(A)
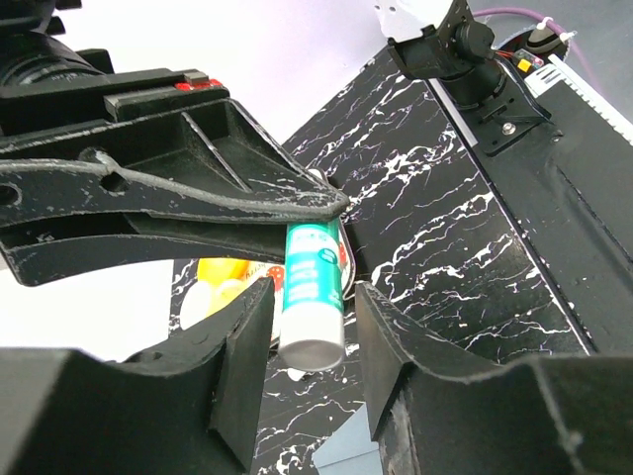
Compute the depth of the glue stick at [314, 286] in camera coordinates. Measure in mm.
115
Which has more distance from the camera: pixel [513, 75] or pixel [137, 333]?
pixel [137, 333]
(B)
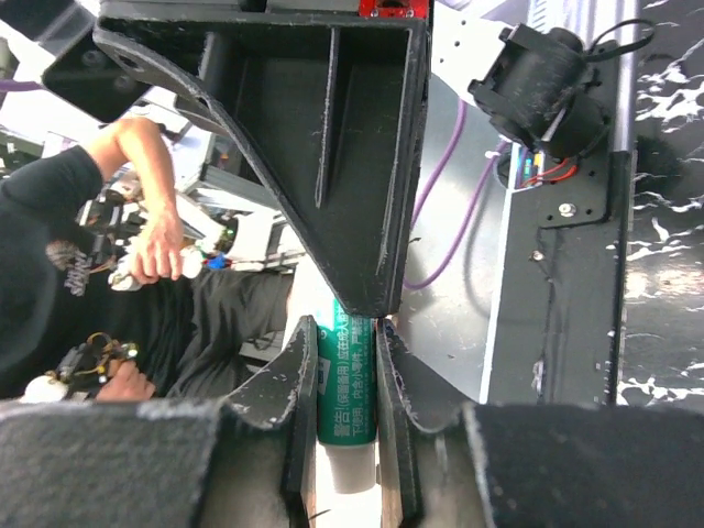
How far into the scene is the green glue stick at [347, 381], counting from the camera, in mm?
123
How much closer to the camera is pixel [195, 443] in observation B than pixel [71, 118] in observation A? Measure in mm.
112
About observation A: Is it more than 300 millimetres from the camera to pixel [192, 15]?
yes
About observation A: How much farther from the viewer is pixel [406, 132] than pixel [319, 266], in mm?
448
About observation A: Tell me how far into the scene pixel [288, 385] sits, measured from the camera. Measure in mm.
544
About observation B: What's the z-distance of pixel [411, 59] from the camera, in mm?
110
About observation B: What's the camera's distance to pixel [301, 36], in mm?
119
